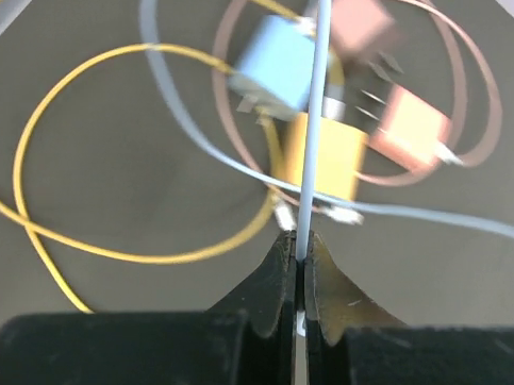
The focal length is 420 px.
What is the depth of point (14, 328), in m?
0.04
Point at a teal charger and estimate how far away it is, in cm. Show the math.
Location: (272, 76)
Endpoints: (259, 106), (305, 31)
Span in pixels = sqrt((305 - 259)^2 + (106 - 31)^2) = 88 px
Real span: about 5.0 cm
Distance from the camera = focal length * real span / span in pixels = 420 * 5.0 / 88 = 23.9 cm
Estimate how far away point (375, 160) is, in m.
0.28
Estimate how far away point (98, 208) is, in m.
0.21
